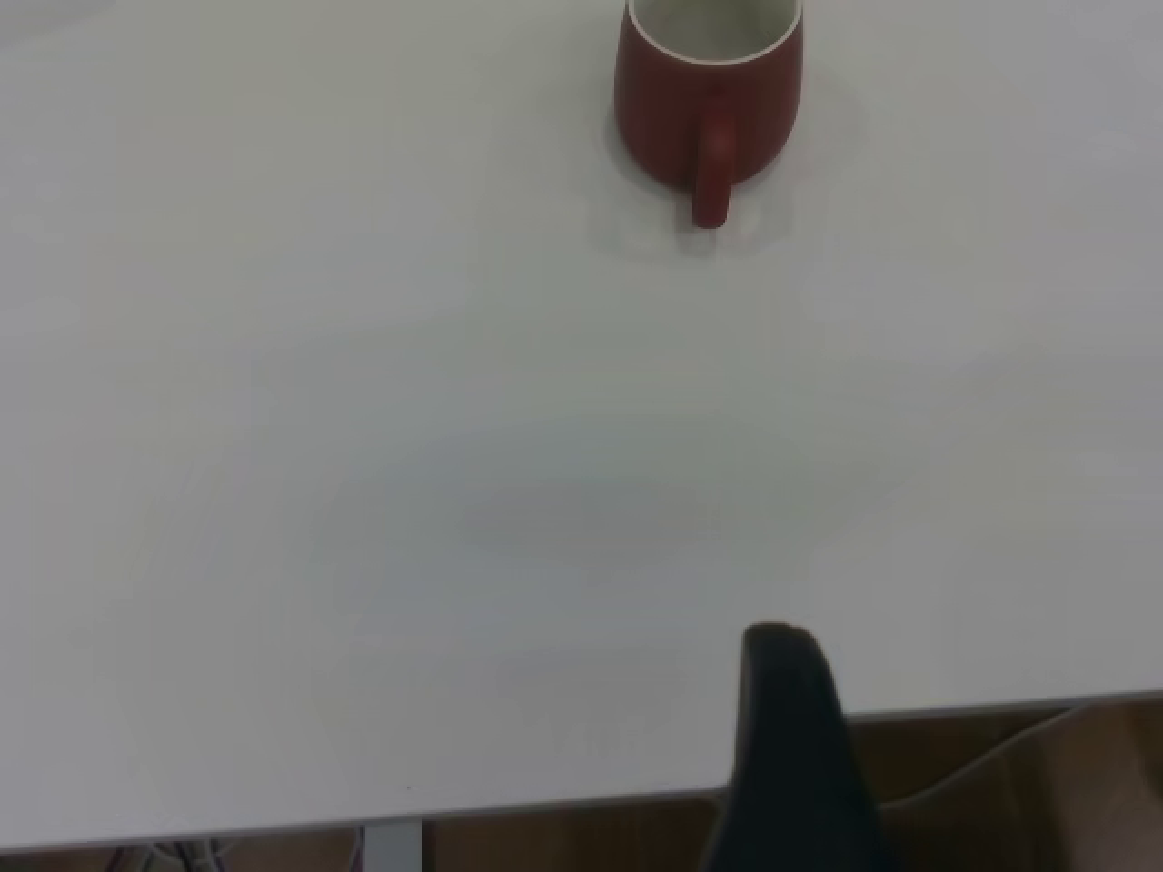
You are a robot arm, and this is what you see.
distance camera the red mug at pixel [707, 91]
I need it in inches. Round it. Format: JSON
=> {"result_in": 20}
